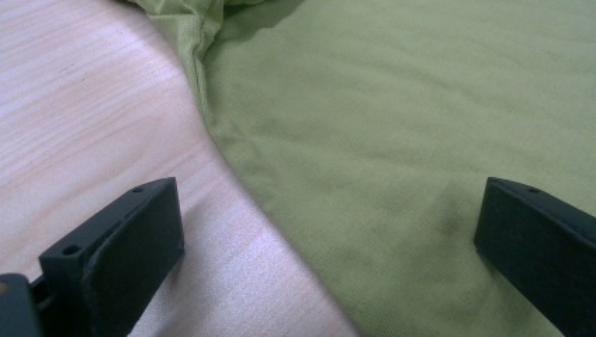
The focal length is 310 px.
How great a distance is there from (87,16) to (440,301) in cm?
19.0

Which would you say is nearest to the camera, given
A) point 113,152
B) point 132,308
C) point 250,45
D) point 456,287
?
point 132,308

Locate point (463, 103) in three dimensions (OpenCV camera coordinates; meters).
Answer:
(0.067, -0.026, 0.123)

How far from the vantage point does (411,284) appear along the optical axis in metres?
0.091

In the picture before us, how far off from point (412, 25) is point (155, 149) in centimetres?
12.7

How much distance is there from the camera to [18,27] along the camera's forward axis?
141mm

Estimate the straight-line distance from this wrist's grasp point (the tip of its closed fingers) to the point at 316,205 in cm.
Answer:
1.3

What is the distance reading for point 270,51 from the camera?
0.133 meters

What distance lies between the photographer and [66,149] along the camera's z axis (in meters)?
0.111

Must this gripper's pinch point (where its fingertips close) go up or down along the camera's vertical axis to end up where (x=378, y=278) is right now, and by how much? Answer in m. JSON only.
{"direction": "down", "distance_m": 0.027}

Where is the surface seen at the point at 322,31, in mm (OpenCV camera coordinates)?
(12, -63, 140)

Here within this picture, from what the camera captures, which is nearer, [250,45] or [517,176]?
[517,176]

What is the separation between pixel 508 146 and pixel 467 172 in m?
0.021

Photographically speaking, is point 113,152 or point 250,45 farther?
point 250,45

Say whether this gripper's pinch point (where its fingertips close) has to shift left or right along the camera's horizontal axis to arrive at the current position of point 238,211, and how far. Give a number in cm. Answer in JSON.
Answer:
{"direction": "left", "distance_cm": 3.0}

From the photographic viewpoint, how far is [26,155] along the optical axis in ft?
0.361

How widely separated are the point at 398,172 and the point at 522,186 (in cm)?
3.8

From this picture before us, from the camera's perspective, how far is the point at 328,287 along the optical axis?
91 mm

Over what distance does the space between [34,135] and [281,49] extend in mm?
103

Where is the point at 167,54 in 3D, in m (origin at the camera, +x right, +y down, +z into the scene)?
(-0.057, -0.051, 0.134)

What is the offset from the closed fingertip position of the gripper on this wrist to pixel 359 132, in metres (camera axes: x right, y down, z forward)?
(0.013, -0.020, 0.003)

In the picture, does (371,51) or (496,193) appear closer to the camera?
(496,193)

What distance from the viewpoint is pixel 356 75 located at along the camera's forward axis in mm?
128

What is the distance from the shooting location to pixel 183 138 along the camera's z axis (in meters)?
0.114

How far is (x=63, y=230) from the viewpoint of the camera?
0.098 m

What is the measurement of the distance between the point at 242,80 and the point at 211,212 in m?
0.056

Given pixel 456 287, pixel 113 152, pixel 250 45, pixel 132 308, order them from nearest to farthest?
pixel 132 308
pixel 456 287
pixel 113 152
pixel 250 45
